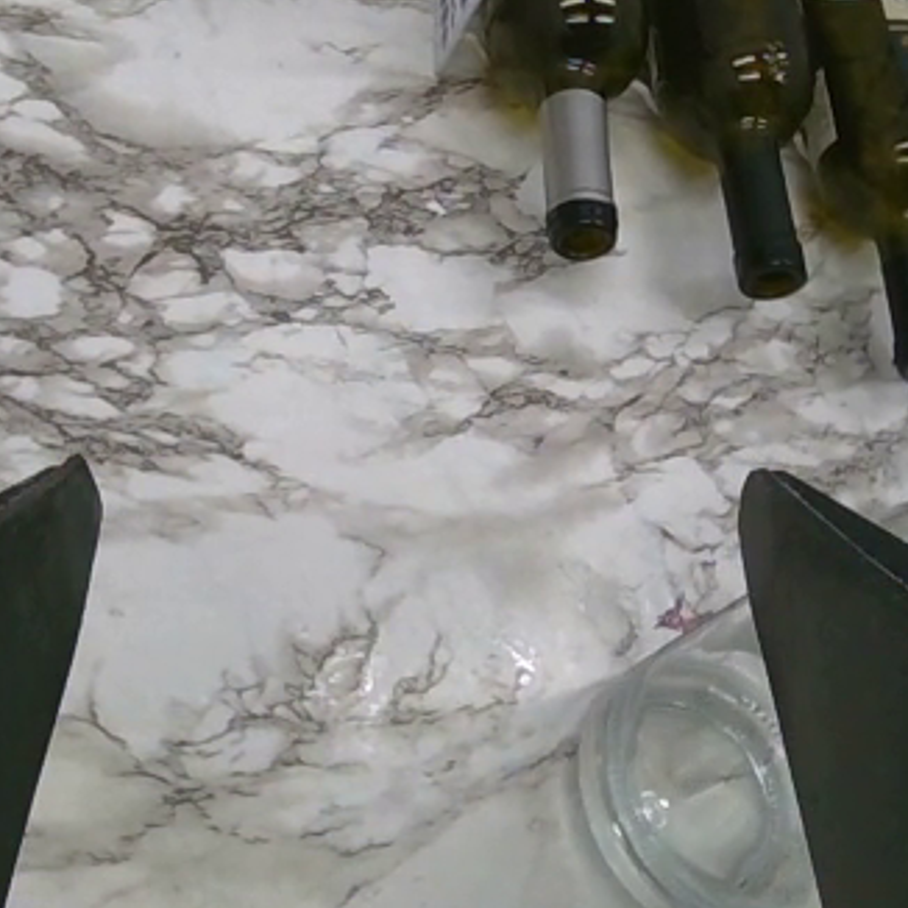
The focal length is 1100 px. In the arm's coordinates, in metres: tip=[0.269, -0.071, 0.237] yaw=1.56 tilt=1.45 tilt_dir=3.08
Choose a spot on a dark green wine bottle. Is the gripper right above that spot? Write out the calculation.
Dark green wine bottle: pixel (725, 23)
Spot straight below the gripper: (167, 791)
Gap right in the image ≈ 0.194 m
Gap up in the image ≈ 0.331 m
Image right, in the arm's axes = (cos(yaw), sin(yaw)) = (cos(1.56), sin(1.56)) = (0.011, 1.000)
Image up, in the arm's axes = (-sin(yaw), cos(yaw)) = (-1.000, 0.011)
Move = gap right × image right + gap up × image up = 0.194 × (0.011, 1.000) + 0.331 × (-1.000, 0.011) = (-0.329, 0.198) m
Goal = tip + move = (0.269, -0.071) + (-0.329, 0.198) = (-0.060, 0.127) m
Length of the move = √((-0.329)² + 0.198²) = 0.384 m
Lined up (within 0.02 m)? 0.384 ≥ 0.02, so no
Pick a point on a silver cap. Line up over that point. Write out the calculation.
Silver cap: pixel (577, 146)
Spot straight below the gripper: (167, 791)
Gap right in the image ≈ 0.120 m
Gap up in the image ≈ 0.243 m
Image right, in the arm's axes = (cos(yaw), sin(yaw)) = (cos(1.56), sin(1.56)) = (0.011, 1.000)
Image up, in the arm's axes = (-sin(yaw), cos(yaw)) = (-1.000, 0.011)
Move = gap right × image right + gap up × image up = 0.120 × (0.011, 1.000) + 0.243 × (-1.000, 0.011) = (-0.242, 0.123) m
Goal = tip + move = (0.269, -0.071) + (-0.242, 0.123) = (0.027, 0.052) m
Length of the move = √((-0.242)² + 0.123²) = 0.271 m
Already lined up (within 0.02 m)? 0.271 ≥ 0.02, so no
